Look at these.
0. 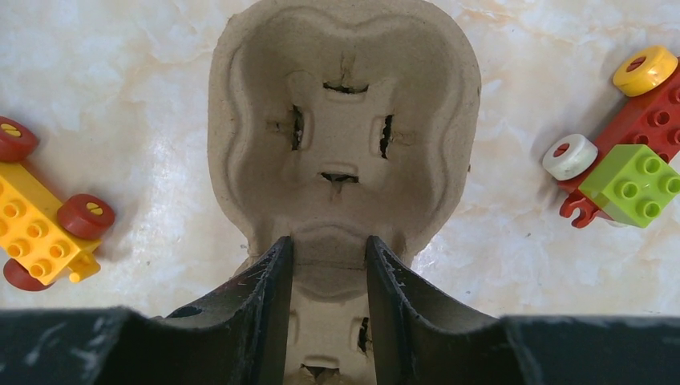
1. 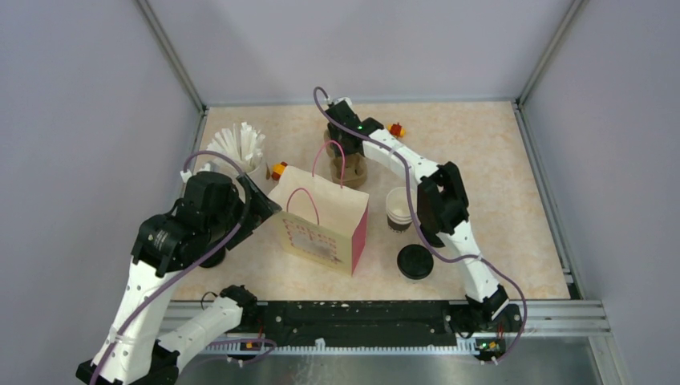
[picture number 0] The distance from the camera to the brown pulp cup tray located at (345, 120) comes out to 171 mm.
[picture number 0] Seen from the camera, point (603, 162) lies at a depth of 191 mm.
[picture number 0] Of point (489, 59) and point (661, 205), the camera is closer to point (661, 205).
